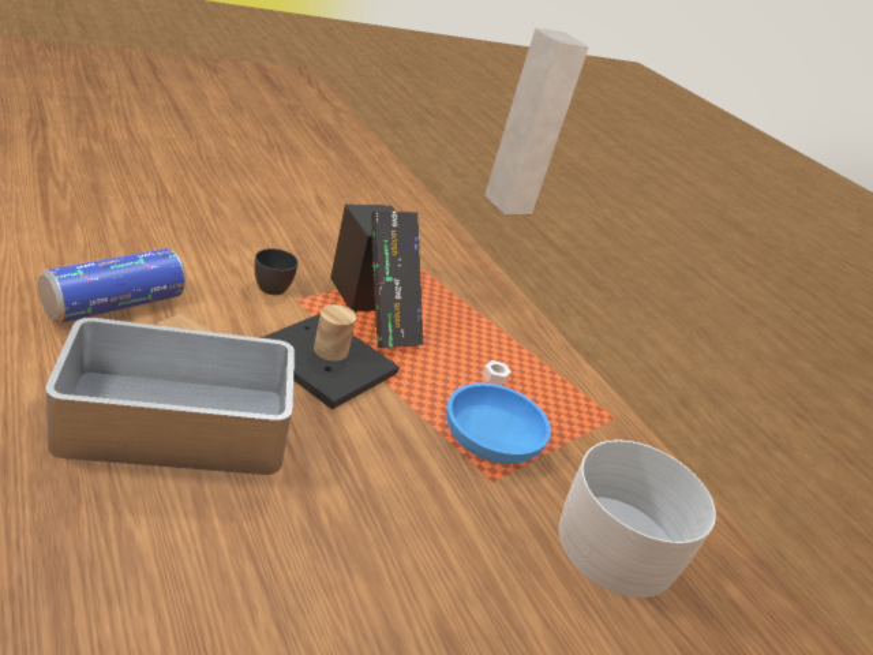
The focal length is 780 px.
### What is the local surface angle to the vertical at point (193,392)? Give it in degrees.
90 degrees

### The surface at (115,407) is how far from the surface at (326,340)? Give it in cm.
23.8 centimetres

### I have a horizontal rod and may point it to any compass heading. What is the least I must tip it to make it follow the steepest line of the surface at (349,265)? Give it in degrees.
90 degrees

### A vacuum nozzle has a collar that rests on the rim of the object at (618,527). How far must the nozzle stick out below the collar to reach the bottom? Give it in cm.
6.9 centimetres

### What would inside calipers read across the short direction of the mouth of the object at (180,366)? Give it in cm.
10.1 centimetres

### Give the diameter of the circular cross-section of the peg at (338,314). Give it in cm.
3.7 centimetres

